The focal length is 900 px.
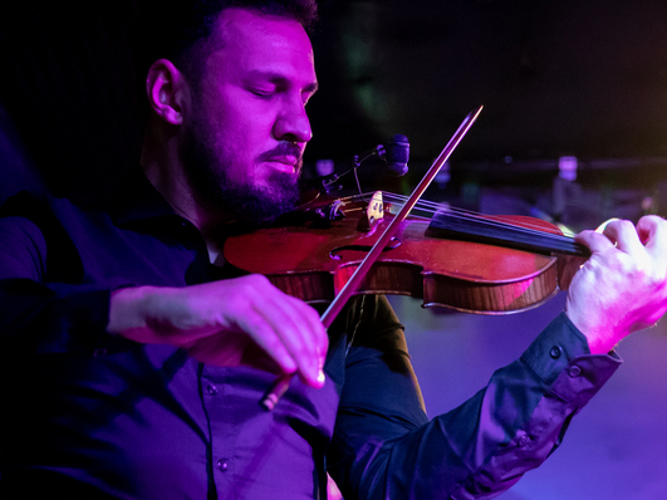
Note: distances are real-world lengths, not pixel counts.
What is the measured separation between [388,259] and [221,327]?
0.77 meters

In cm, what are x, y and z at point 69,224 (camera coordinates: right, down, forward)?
(-43, -4, 157)

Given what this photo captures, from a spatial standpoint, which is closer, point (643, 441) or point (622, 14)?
point (622, 14)

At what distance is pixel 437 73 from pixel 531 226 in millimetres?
2859

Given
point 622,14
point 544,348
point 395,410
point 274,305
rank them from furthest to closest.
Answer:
point 622,14
point 395,410
point 544,348
point 274,305

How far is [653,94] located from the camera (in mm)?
4662

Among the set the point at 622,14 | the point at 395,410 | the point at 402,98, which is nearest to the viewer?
the point at 395,410

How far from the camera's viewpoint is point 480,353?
5.34 metres

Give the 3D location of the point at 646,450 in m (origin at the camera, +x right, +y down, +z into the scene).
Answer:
(1.80, 1.16, 5.01)

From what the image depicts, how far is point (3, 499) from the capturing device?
136cm

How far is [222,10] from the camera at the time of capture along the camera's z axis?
76.6 inches

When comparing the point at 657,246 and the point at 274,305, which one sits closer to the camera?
the point at 274,305

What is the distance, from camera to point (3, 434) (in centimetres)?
140

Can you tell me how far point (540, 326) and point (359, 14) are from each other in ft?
7.46

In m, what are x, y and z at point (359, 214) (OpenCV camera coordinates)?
(0.06, -0.08, 1.96)

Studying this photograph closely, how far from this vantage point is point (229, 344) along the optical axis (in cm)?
105

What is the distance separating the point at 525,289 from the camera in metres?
1.70

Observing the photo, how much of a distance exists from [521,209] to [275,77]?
3.94 metres

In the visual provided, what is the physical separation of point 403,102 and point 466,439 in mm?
3600

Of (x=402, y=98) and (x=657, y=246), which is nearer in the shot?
(x=657, y=246)

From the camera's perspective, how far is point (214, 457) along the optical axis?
134 centimetres

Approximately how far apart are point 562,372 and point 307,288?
55 centimetres

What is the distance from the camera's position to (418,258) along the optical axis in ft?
5.73
